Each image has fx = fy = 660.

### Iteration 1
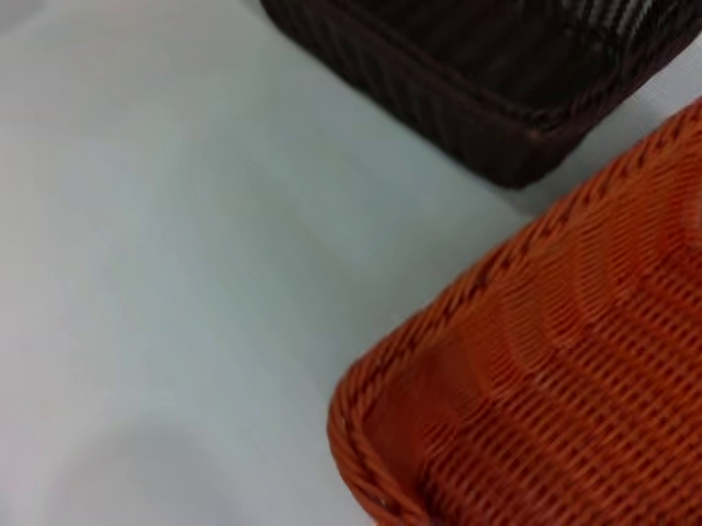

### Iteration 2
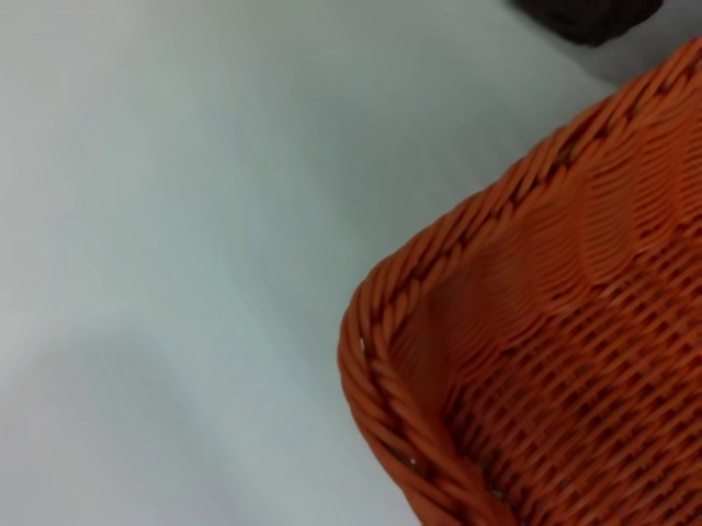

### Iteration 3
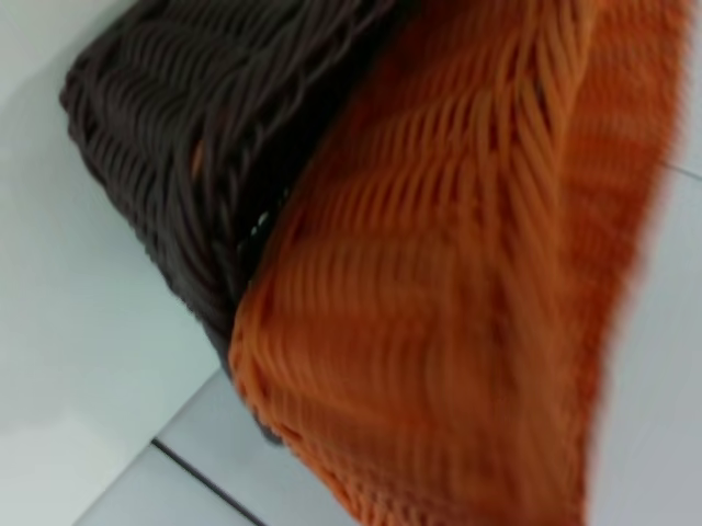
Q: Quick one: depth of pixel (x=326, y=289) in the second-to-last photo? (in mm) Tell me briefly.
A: Maybe 279 millimetres.
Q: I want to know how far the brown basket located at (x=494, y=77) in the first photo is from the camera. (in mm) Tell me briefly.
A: Somewhere near 445 millimetres.
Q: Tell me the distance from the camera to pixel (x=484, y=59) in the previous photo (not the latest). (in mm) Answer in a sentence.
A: The camera is 302 millimetres from pixel (x=484, y=59) in the previous photo (not the latest).
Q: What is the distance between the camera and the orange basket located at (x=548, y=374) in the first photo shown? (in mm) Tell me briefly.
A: Approximately 335 millimetres.
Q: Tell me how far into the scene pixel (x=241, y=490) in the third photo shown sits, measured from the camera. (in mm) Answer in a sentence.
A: It's 397 millimetres away.
